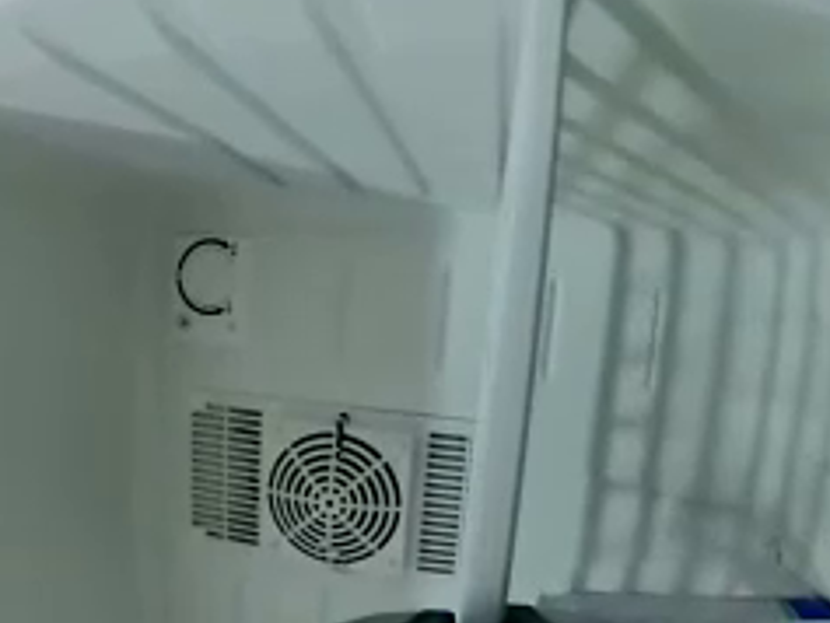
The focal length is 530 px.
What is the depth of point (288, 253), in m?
0.29
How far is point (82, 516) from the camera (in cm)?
25.4
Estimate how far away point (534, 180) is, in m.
0.10
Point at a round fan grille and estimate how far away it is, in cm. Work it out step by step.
Location: (334, 491)
Endpoints: (286, 448), (382, 545)
Span in the image = sqrt((382 - 286)^2 + (545 - 448)^2) = 136 px
Physical span: about 8.0 cm
Distance = focal length * physical span / span in the image = 530 * 8.0 / 136 = 31.2 cm
